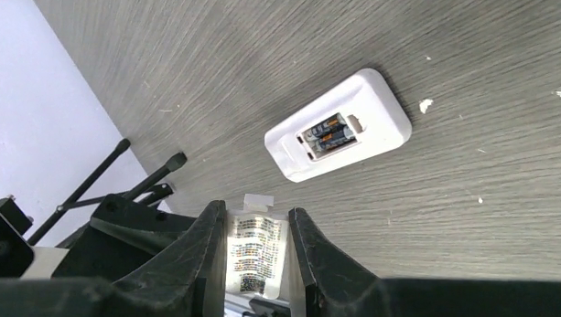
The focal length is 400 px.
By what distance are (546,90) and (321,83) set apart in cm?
13.2

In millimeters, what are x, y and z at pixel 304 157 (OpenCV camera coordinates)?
(17, -1, 291)

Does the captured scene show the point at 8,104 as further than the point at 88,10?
Yes

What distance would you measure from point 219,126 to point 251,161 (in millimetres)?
51

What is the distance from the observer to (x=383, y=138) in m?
0.227

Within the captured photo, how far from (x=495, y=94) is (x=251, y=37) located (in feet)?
0.573

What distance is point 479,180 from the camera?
22.0 cm

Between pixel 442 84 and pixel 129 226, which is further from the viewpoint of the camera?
pixel 129 226

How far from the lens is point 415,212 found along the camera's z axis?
268 millimetres

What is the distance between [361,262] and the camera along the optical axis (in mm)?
348

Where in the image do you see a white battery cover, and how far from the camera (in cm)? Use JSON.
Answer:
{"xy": [255, 254], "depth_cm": 14.5}

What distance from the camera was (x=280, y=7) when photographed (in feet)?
0.852

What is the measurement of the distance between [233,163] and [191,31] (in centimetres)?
14.4

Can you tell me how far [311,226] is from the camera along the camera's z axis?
0.386ft

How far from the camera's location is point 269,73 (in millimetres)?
304

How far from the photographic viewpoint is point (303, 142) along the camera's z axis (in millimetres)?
282

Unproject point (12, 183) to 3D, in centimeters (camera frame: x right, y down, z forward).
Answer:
(-46.4, 4.3, 66.4)

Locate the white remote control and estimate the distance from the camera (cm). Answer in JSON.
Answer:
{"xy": [377, 123], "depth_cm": 22.4}

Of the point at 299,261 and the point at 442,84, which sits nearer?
the point at 299,261
